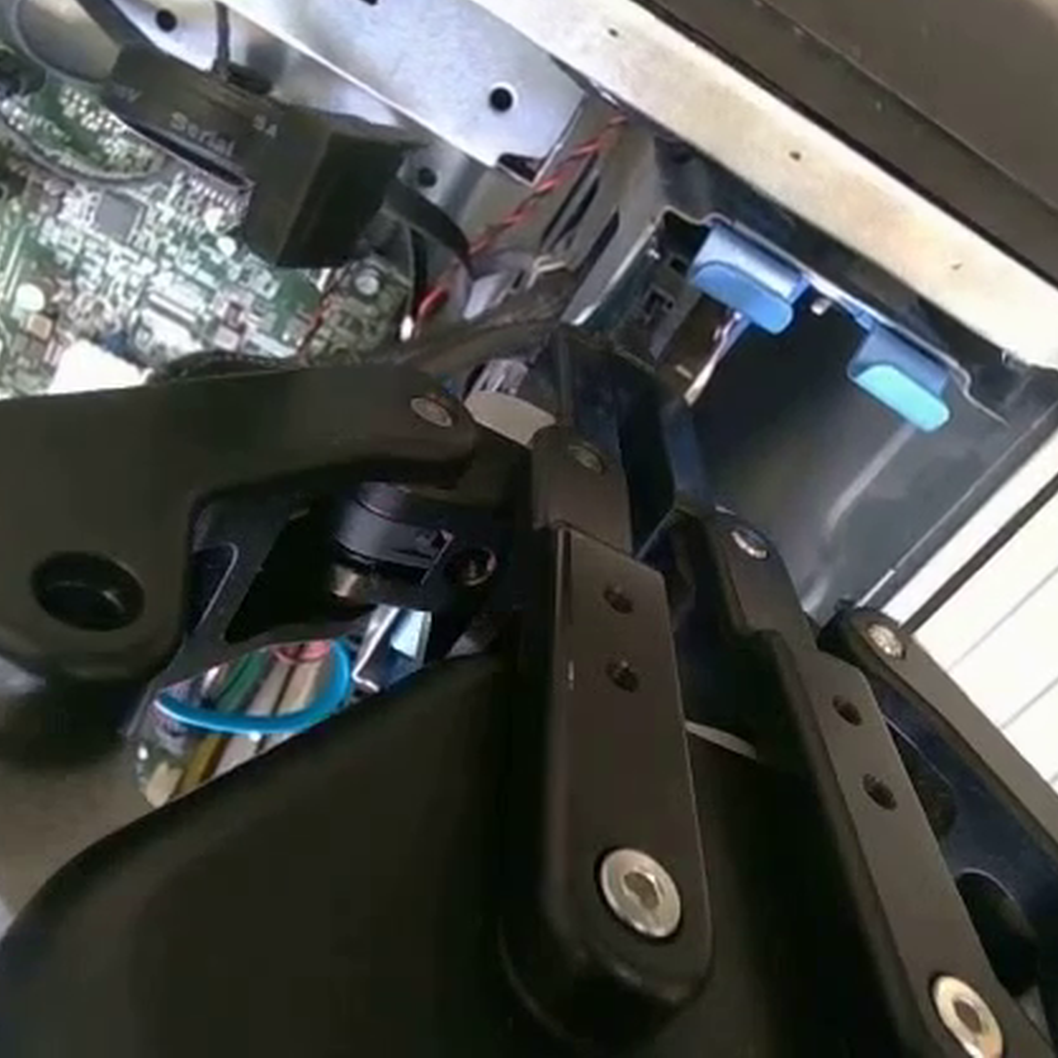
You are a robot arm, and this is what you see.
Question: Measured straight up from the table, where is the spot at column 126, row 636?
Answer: The spot at column 126, row 636 is 9.3 inches above the table.

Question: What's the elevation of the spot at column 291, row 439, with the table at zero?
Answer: Measured up from the table, the spot at column 291, row 439 is at 8.1 inches.

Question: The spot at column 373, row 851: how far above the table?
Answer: Measured up from the table, the spot at column 373, row 851 is at 9.6 inches.

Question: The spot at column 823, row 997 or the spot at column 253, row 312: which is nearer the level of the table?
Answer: Of the spot at column 823, row 997 and the spot at column 253, row 312, the spot at column 253, row 312 is lower.

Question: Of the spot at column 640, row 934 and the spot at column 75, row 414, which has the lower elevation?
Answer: The one that's lower is the spot at column 75, row 414.

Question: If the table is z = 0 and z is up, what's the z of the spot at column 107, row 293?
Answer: Measured up from the table, the spot at column 107, row 293 is at 0.0 inches.

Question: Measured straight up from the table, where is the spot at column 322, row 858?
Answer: Measured up from the table, the spot at column 322, row 858 is at 9.7 inches.

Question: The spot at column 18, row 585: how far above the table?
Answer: Measured up from the table, the spot at column 18, row 585 is at 9.3 inches.

